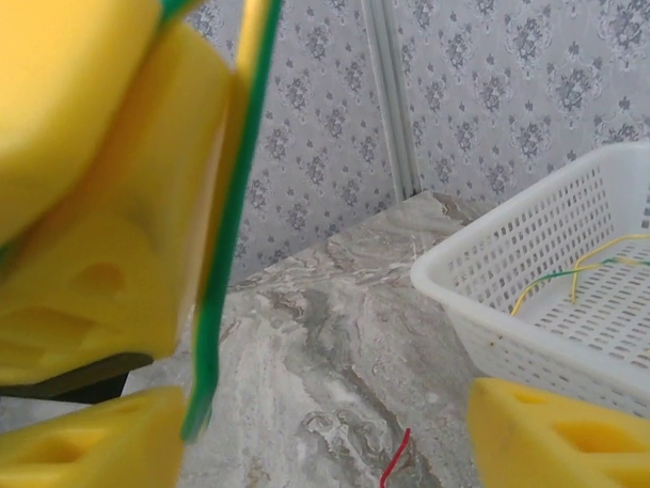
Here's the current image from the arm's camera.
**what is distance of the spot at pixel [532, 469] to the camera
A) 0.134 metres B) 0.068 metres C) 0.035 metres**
B

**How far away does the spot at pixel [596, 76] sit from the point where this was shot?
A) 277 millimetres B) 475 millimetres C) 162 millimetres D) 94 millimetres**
B

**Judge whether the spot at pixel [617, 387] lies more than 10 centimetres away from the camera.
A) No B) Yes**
B

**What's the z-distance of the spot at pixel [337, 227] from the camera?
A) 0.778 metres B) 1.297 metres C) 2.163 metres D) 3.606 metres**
A

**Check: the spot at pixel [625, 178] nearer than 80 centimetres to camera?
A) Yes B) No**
A

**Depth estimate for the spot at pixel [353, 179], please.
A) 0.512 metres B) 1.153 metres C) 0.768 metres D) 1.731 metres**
C

